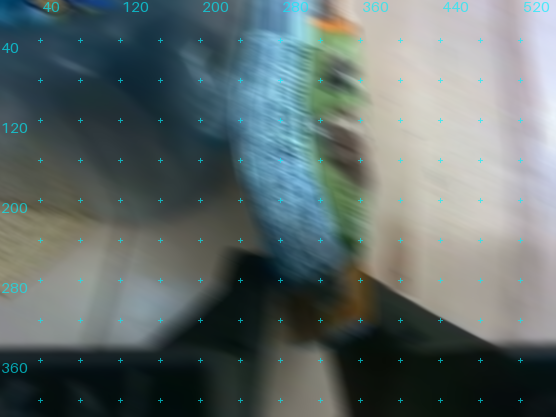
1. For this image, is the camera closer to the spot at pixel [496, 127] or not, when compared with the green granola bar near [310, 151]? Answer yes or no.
no
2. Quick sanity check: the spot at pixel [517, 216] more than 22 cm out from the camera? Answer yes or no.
no
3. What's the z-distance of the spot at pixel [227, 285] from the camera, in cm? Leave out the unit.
8.1
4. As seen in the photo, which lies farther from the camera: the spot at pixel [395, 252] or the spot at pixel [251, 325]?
spot at pixel [395, 252]
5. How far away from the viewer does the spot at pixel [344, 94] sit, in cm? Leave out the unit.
9.8
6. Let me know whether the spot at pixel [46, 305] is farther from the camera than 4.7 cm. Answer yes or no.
yes
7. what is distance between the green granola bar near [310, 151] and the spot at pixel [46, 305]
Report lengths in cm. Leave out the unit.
8.1
